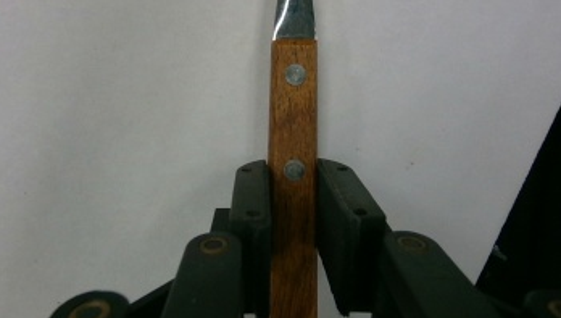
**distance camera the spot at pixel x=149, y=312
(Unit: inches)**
2.4 in.

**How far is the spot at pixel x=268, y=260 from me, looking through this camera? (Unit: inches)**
2.7 in.

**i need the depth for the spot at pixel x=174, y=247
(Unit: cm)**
10.9 cm.

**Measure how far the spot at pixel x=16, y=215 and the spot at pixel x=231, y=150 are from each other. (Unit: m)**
0.072 m.

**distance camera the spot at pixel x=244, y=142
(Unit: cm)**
11.1 cm.

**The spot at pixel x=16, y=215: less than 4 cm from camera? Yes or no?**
No.

